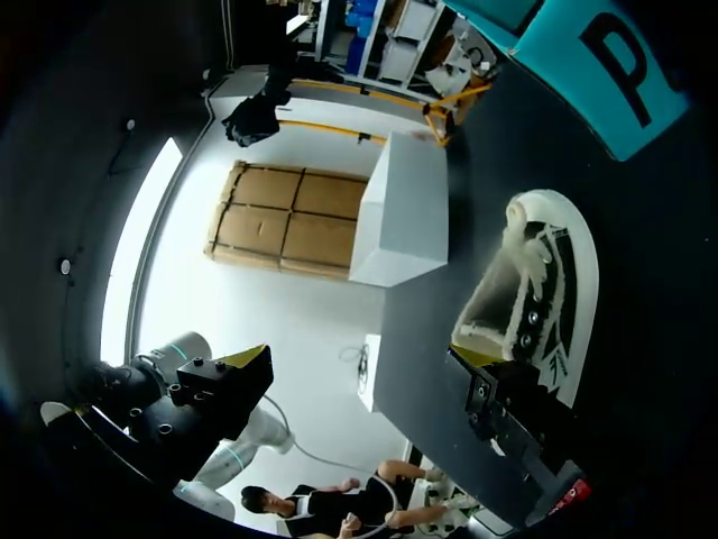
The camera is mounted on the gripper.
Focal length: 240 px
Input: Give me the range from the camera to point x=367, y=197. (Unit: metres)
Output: 0.80
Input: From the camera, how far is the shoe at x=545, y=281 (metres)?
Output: 0.14
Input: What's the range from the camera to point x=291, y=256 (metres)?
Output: 1.53
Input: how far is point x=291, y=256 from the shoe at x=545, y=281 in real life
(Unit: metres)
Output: 1.51
